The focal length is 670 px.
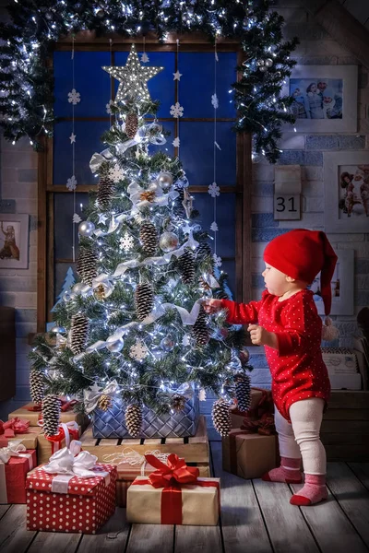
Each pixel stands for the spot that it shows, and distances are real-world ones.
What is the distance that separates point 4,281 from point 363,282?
2.26 metres

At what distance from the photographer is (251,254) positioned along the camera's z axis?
4184mm

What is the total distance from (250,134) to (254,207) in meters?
0.45

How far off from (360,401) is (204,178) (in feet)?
5.42

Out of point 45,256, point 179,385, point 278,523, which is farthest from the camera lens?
point 45,256

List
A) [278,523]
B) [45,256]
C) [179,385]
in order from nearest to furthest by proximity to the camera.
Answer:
1. [278,523]
2. [179,385]
3. [45,256]

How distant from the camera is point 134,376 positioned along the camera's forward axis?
316cm

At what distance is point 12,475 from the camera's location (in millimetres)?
2945

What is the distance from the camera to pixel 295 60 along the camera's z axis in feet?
13.6

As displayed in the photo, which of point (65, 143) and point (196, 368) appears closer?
point (196, 368)

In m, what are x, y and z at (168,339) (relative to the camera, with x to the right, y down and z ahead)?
(-0.07, 0.29, 3.09)

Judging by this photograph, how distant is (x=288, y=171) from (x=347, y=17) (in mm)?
1018

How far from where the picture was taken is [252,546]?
2.49 meters

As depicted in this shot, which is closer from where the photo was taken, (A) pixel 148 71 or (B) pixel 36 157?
(A) pixel 148 71

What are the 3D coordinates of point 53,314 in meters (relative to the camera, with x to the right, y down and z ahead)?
(-0.65, 0.19, 3.36)

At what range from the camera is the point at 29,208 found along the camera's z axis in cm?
423

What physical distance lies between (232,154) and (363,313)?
1.28 meters

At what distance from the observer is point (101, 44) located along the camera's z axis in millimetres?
4207

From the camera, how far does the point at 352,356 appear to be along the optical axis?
3748 millimetres

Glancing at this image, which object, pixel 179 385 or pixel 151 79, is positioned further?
pixel 151 79

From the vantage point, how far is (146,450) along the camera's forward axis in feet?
10.4

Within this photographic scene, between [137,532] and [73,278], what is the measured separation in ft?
6.28

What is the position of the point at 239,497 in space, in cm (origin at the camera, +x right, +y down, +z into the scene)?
(25, 100, 305)
